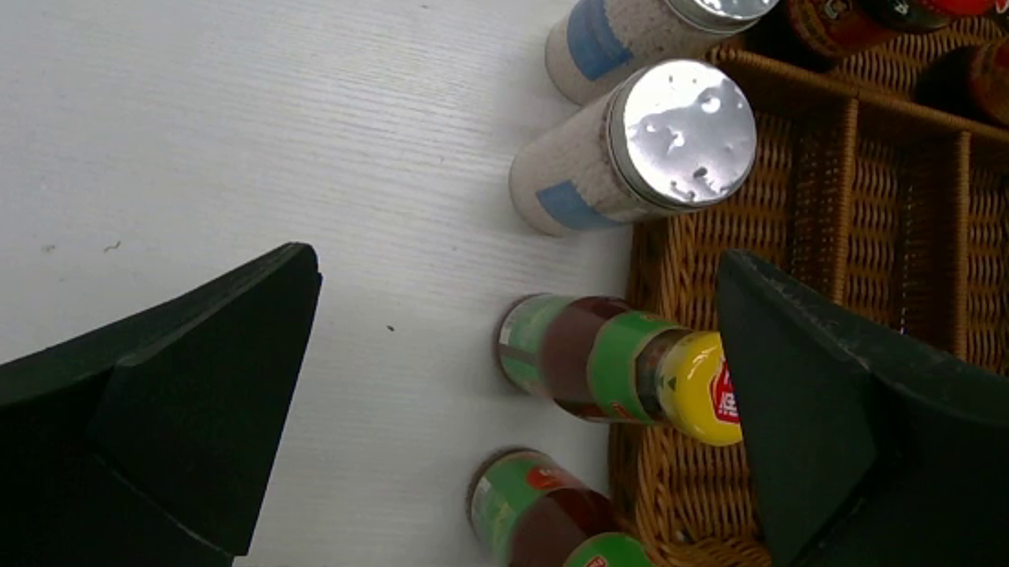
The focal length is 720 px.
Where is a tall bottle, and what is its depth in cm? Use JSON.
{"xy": [607, 359], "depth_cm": 25.5}
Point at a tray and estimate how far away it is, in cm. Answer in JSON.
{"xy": [936, 222], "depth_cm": 43.9}
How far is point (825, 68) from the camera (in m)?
0.43
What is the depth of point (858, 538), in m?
0.08
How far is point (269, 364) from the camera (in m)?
0.13
